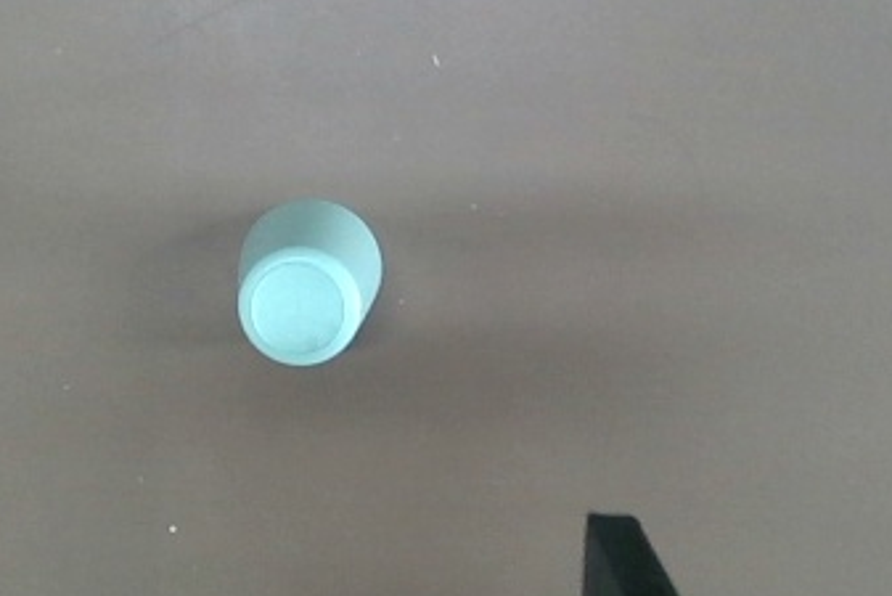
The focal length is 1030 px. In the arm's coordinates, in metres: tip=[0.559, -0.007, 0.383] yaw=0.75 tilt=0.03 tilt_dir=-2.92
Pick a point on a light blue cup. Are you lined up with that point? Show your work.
Light blue cup: pixel (311, 266)
Going straight down, the gripper lands at: (352, 205)
Offset right in the image ≈ -0.016 m
Offset up in the image ≈ -0.016 m
Image right, in the arm's axes = (cos(yaw), sin(yaw)) = (cos(0.75), sin(0.75)) = (0.732, 0.682)
Image up, in the arm's axes = (-sin(yaw), cos(yaw)) = (-0.682, 0.732)
Move = offset right × image right + offset up × image up = -0.016 × (0.732, 0.682) + (-0.016) × (-0.682, 0.732) = (-0.001, -0.023) m
Target = tip + move = (0.559, -0.007) + (-0.001, -0.023) = (0.558, -0.030) m
Length of the move = √((-0.001)² + (-0.023)²) = 0.023 m
Lined up (within 0.02 m)? 0.023 ≥ 0.02, so no
